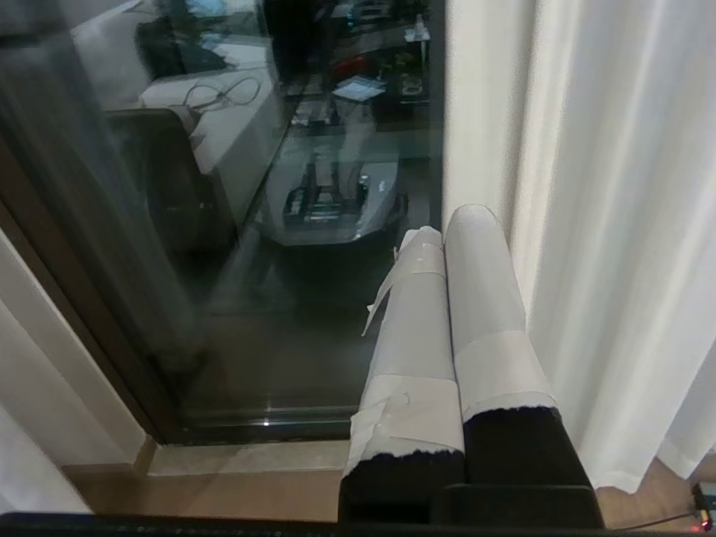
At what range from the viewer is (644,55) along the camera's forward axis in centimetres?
54.3

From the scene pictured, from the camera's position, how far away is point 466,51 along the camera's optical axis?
0.503m

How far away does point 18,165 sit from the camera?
83.9 centimetres

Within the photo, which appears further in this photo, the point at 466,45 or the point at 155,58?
the point at 155,58

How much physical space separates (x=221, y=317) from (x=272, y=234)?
0.873 feet

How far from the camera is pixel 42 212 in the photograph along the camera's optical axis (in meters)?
0.897

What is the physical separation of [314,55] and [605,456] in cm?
96.7

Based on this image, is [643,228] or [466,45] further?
[643,228]

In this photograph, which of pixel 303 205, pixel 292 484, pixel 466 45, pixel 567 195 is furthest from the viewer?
pixel 292 484

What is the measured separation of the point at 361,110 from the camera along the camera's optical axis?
764mm

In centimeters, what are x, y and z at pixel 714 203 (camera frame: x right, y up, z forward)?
(48.2, 8.9, 60.0)

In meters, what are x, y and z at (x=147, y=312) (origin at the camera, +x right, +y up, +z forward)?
(-0.451, -0.096, 1.083)

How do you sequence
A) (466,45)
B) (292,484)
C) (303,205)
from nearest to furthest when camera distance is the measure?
1. (466,45)
2. (303,205)
3. (292,484)

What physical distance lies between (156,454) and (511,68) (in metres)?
1.302

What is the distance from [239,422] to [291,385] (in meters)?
0.207

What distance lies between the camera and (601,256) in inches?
29.20

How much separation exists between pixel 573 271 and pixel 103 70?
2.624 feet

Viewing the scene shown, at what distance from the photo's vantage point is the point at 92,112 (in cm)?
80.2

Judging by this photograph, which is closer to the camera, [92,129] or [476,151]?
[476,151]

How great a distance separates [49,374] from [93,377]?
0.097 m

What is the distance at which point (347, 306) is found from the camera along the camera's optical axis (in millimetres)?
1045

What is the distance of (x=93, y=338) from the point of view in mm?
1101

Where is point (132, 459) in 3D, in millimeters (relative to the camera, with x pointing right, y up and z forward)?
(-565, -484, 1261)
